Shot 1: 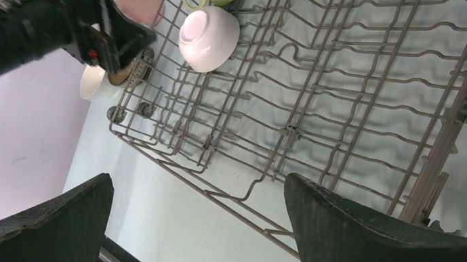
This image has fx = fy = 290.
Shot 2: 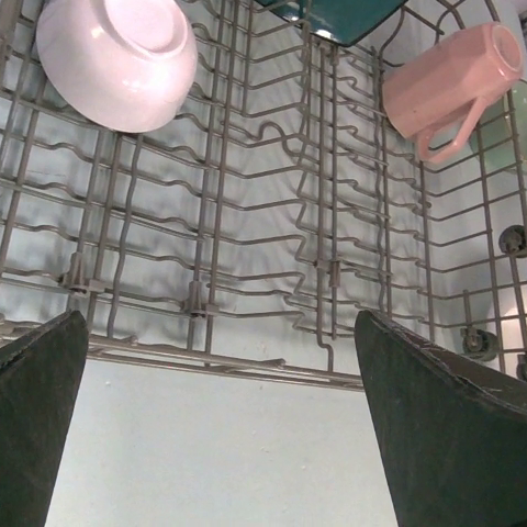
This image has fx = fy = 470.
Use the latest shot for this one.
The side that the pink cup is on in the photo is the right.
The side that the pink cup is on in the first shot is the left.
